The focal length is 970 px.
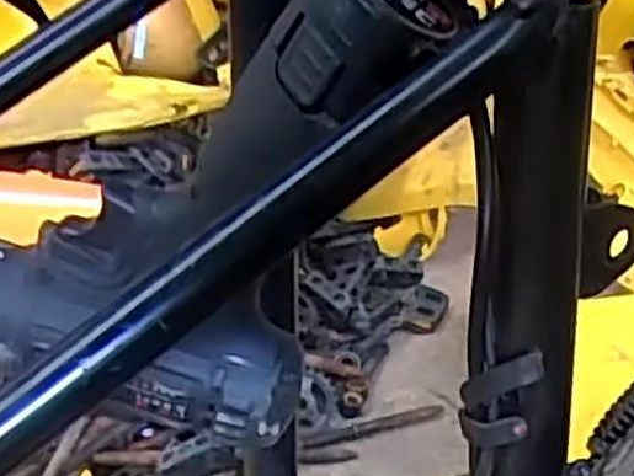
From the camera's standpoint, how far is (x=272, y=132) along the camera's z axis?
0.309 metres

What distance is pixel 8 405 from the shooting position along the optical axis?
0.250 m

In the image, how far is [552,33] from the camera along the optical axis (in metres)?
0.289

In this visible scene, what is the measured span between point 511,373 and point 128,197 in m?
0.144

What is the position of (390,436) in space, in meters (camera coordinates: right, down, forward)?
(0.089, 0.240, 1.160)

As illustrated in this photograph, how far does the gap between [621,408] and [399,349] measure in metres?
0.591

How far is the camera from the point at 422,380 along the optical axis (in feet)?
4.083

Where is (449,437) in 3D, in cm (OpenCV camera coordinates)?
(16.1, 24.3, 115.6)

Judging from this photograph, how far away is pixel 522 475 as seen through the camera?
346 millimetres

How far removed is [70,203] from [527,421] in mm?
1014

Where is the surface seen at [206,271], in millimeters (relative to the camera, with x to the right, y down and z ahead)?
(-28, 9, 261)

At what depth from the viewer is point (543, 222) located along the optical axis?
1.051ft

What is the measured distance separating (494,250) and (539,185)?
26 mm

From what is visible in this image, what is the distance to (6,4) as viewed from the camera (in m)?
1.710

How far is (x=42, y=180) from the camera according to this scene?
1.258 meters

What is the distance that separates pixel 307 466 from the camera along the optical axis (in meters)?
1.118
